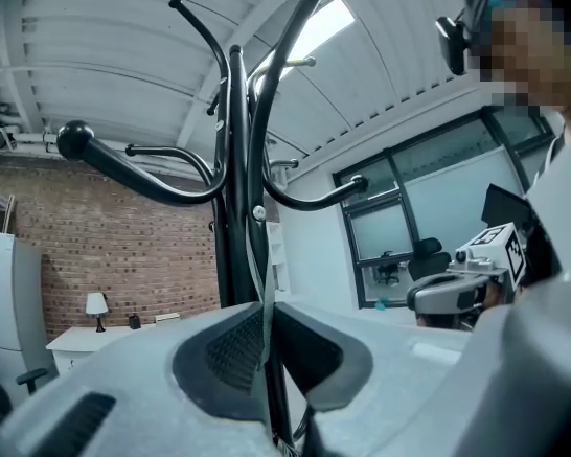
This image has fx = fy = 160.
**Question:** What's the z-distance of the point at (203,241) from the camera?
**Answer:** 1.87 m

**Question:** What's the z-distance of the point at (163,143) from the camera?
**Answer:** 1.54 m

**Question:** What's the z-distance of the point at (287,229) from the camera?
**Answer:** 2.90 m

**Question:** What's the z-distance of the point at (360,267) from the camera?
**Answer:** 2.30 m

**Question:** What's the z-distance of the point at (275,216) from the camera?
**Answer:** 2.96 m

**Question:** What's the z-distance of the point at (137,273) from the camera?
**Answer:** 1.23 m

